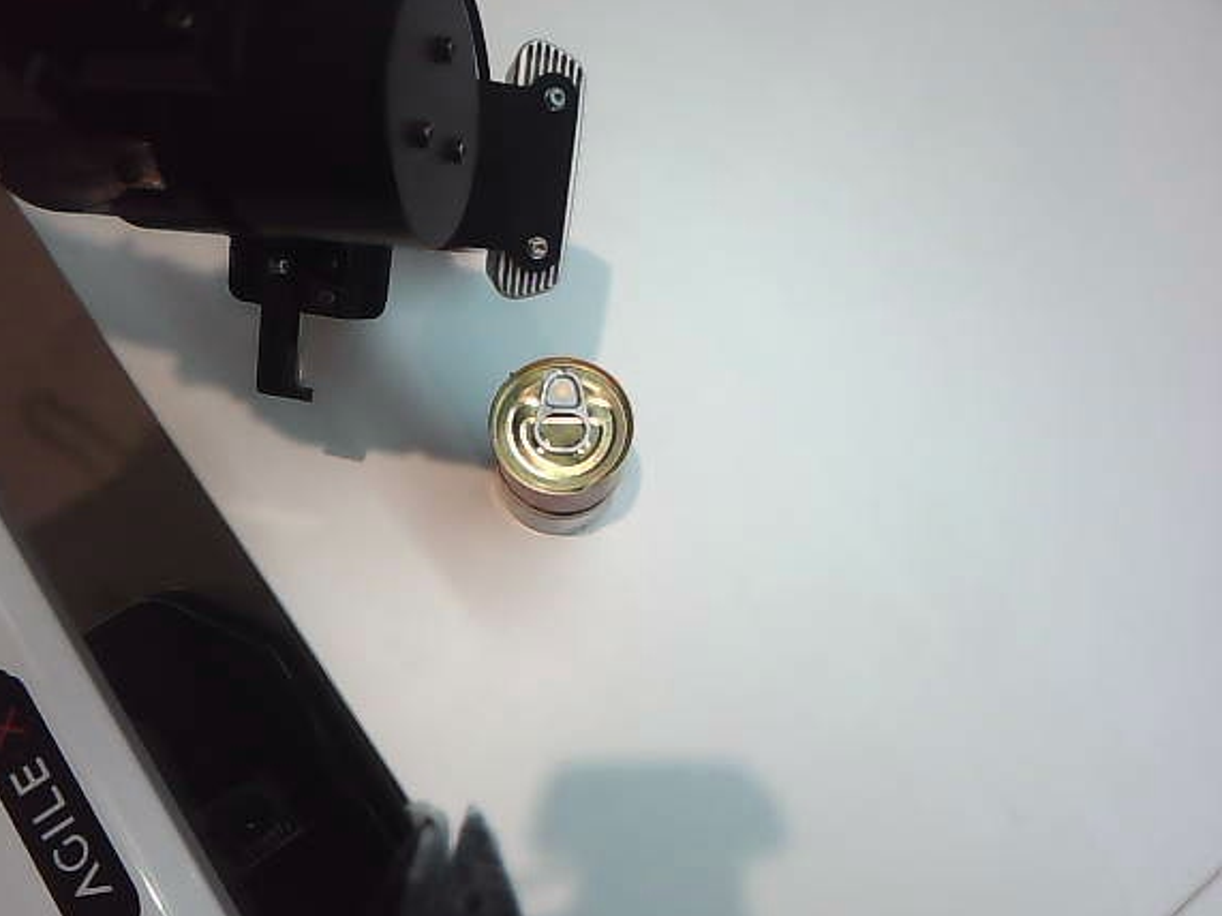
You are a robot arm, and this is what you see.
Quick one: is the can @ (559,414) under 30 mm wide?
No.
